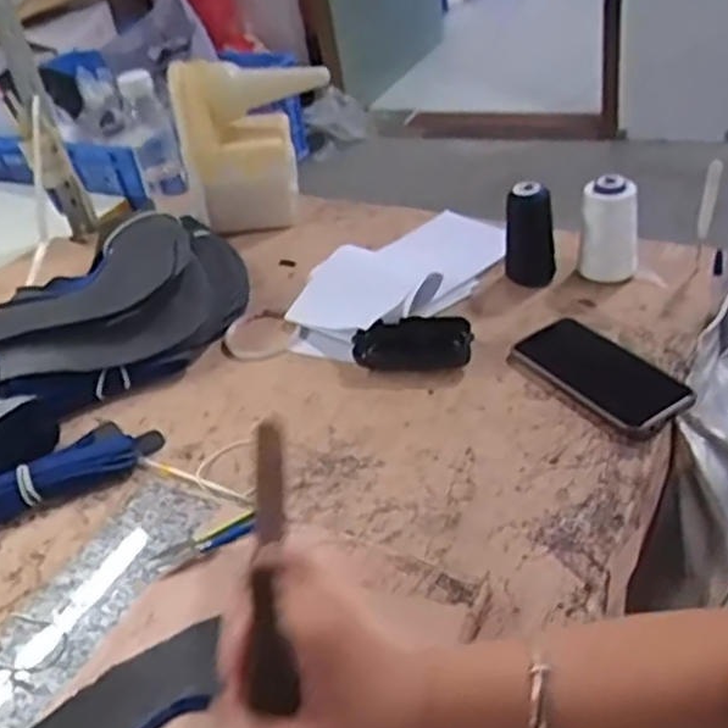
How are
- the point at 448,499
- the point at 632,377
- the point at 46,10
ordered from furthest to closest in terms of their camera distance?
the point at 46,10, the point at 632,377, the point at 448,499

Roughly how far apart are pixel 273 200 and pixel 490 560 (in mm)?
573

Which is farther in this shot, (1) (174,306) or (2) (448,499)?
(1) (174,306)

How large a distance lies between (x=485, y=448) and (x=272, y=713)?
1.058 ft

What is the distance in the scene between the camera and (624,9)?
2.449 meters

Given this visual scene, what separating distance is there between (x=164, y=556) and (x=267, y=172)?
1.749ft

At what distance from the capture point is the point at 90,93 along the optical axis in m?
1.533

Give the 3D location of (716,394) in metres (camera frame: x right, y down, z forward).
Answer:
(0.321, 0.028, 0.728)

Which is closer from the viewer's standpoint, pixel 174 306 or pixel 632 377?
pixel 632 377

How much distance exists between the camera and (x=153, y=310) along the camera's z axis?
766 mm

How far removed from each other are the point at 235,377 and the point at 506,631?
369 mm

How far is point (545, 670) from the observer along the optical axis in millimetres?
413

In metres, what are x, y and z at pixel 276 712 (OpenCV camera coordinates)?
(-0.042, 0.167, 0.381)

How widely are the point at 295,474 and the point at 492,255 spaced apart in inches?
15.09

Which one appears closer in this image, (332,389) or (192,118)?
(332,389)

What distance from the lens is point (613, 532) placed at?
572 mm

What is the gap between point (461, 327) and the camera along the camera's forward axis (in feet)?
2.447

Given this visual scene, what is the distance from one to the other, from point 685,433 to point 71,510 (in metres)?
0.518

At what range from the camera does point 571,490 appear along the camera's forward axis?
23.88 inches

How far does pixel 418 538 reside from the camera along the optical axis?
586mm

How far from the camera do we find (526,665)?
42.1cm

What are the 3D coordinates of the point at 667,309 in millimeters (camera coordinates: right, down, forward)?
(292, -53, 766)

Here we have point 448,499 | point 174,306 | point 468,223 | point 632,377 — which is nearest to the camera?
point 448,499
